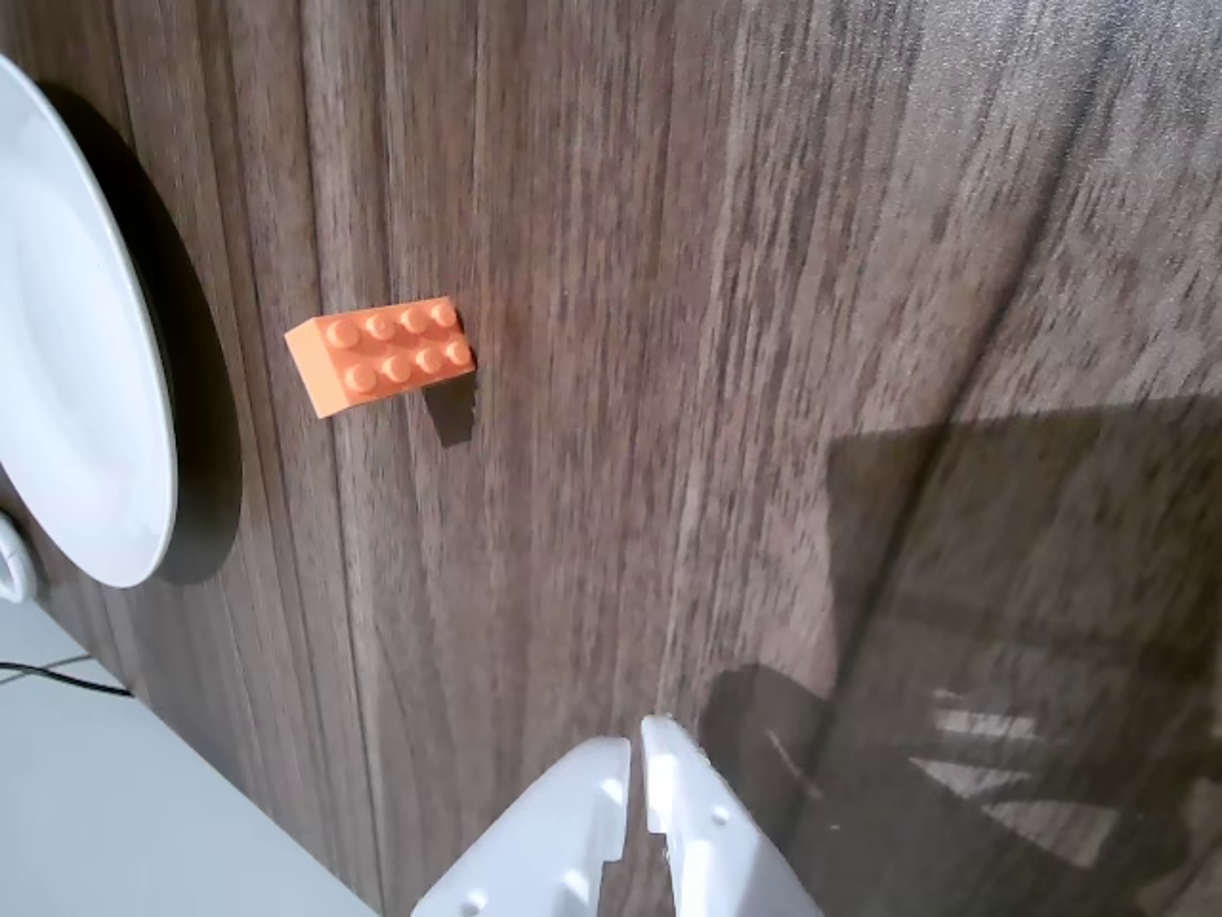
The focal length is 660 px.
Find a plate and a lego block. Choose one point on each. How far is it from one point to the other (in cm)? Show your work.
Plate: at (86, 425), depth: about 26.7 cm
Lego block: at (367, 354), depth: about 12.1 cm
Difference across the image: about 15.5 cm
Depth difference = 26.7 - 12.1 = 14.6 cm
Straight-line distance = sqrt(difference across the image^2 + depth difference^2) = sqrt(15.5^2 + 14.6^2) = 21.3 cm
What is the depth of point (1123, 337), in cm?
8.0
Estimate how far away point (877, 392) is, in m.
0.098
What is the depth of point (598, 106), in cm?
11.0
